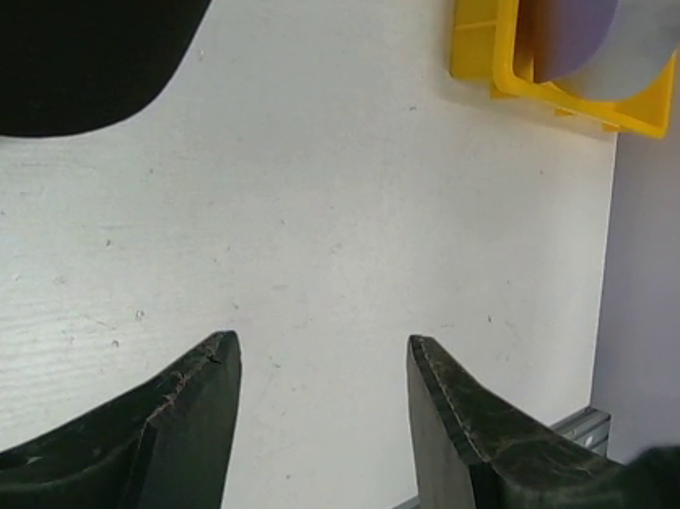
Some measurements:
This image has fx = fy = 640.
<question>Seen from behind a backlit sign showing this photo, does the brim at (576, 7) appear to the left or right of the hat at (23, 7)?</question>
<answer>left</answer>
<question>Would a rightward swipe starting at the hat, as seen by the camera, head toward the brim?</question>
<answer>yes</answer>
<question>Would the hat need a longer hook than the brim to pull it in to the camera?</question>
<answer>no</answer>
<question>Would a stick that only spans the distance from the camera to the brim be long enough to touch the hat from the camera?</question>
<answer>yes</answer>
